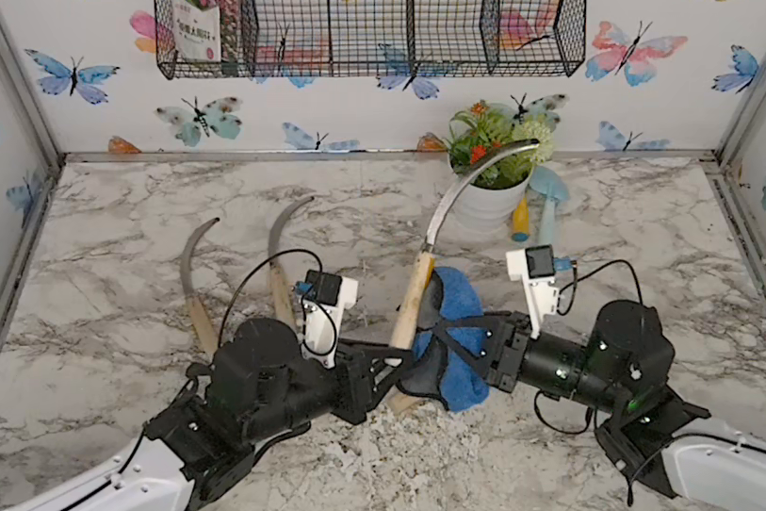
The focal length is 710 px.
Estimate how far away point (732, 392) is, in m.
0.962
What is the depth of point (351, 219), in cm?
114.4
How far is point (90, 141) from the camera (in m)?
1.249
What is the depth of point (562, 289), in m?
0.719
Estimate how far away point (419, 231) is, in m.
1.138
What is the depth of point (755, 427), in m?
0.928
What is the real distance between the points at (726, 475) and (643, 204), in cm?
67.4
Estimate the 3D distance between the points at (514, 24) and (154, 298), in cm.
66.1
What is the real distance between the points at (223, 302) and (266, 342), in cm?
44.8
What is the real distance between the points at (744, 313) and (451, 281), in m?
0.543
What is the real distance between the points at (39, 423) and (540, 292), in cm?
66.5
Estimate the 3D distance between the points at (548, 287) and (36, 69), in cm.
87.0
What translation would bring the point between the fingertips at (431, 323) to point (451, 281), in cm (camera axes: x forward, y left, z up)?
0.1, -2.1, 4.5
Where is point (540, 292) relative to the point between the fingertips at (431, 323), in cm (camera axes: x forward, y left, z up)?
-4.1, -10.5, 3.7
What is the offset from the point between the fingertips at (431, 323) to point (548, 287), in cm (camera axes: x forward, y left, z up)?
-4.2, -11.4, 4.3
